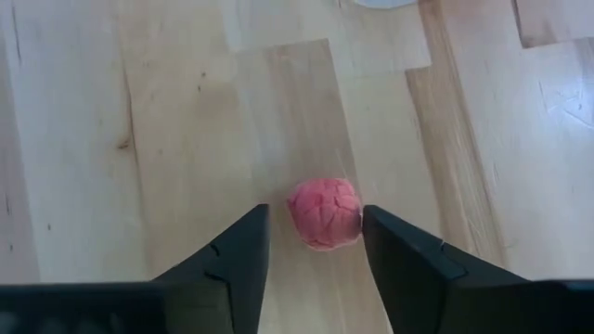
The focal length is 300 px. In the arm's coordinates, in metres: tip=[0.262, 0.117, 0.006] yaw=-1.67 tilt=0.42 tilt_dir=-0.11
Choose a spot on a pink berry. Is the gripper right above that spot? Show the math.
Pink berry: pixel (324, 213)
Where the gripper would land: (324, 217)
Error right in the picture ≈ 0.001 m
Error up in the picture ≈ 0.001 m
Picture right, in the arm's axes = (cos(yaw), sin(yaw)) = (cos(-1.67), sin(-1.67)) = (-0.099, -0.995)
Picture up, in the arm's axes = (-sin(yaw), cos(yaw)) = (0.995, -0.099)
Move = error right · picture right + error up · picture up = 0.001 · (-0.099, -0.995) + 0.001 · (0.995, -0.099) = (0.001, -0.001) m
New position = tip + move = (0.262, 0.117) + (0.001, -0.001) = (0.263, 0.116) m
Distance to move = √(0.001² + (-0.001)²) = 0.001 m
Lined up (within 0.02 m)? 0.001 < 0.02, so yes
